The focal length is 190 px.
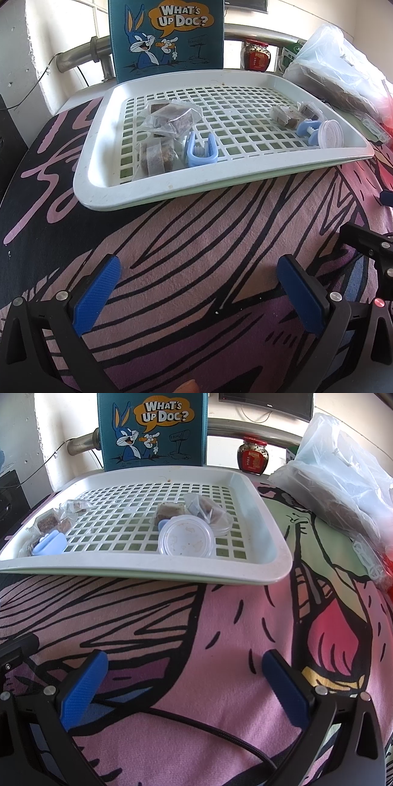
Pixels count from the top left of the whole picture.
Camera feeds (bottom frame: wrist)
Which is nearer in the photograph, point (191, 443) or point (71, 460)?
point (191, 443)

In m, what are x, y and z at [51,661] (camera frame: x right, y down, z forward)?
(-0.107, 0.053, 0.098)

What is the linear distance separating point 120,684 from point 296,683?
0.326 ft

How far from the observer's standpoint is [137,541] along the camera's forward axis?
166 mm

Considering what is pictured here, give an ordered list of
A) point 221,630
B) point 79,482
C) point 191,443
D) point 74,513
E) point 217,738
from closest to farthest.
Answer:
1. point 217,738
2. point 221,630
3. point 74,513
4. point 79,482
5. point 191,443

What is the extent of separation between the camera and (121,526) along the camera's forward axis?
0.184 metres

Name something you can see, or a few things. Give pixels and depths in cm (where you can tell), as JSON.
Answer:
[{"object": "light blue clip", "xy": [51, 544], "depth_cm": 14.3}, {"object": "white slotted tray", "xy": [266, 572], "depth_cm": 11.4}, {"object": "red-lidded jar", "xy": [254, 455], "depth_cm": 35.8}, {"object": "black cable", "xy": [216, 731]}, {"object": "round clear lid", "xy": [186, 541]}, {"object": "clear plastic bag", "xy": [338, 481]}]

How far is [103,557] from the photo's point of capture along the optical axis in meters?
0.112

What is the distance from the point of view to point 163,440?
0.326m

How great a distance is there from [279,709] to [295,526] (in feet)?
0.748

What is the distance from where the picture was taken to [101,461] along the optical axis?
533 millimetres

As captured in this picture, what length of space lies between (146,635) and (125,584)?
5.2 cm

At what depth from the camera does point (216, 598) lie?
0.466ft

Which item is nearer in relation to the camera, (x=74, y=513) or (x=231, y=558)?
(x=231, y=558)

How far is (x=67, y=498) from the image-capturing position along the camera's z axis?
238 millimetres

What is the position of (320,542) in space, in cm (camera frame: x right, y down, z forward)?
(16.8, -6.5, 20.6)

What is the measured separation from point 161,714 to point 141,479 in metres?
0.331

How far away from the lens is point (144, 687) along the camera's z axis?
0.098 meters
